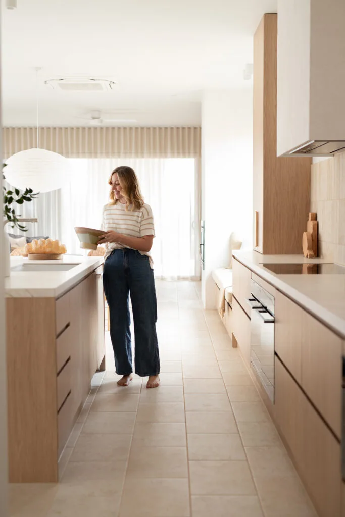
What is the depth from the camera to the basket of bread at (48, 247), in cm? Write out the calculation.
Edges: (25, 249), (66, 249)
True span across the view ≈ 27.4 cm
Apparent span = 66 - 25 = 41 px
Focal length ≈ 510 px
Distance from the camera = focal length · true span / apparent span = 510 · 27.4 / 41 = 340.8 cm
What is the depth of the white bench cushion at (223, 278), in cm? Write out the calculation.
Edges: (221, 268), (221, 289)
True span across the view ≈ 21.9 cm
Apparent span = 289 - 268 = 21 px
Distance from the camera = focal length · true span / apparent span = 510 · 21.9 / 21 = 531.9 cm
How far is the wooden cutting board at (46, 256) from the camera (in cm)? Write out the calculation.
Edges: (28, 257), (61, 257)
True span across the view ≈ 22.2 cm
Apparent span = 61 - 28 = 33 px
Distance from the camera = focal length · true span / apparent span = 510 · 22.2 / 33 = 343.1 cm
